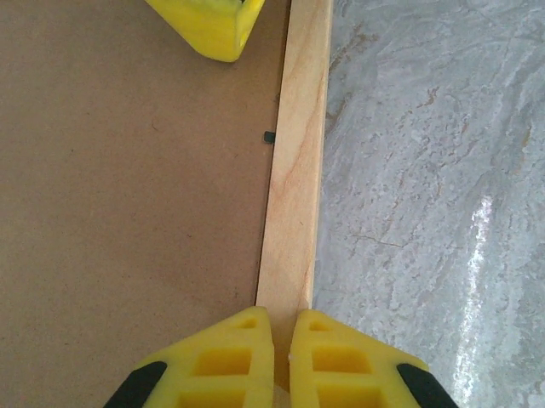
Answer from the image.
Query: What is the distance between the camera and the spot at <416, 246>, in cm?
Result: That's 14.3 cm.
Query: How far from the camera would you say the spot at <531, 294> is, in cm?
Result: That's 13.4 cm.
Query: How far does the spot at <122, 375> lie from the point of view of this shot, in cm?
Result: 12.9 cm.
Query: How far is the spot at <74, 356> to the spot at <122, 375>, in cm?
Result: approx 2.2 cm
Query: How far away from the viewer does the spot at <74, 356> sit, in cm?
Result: Roughly 13.3 cm.
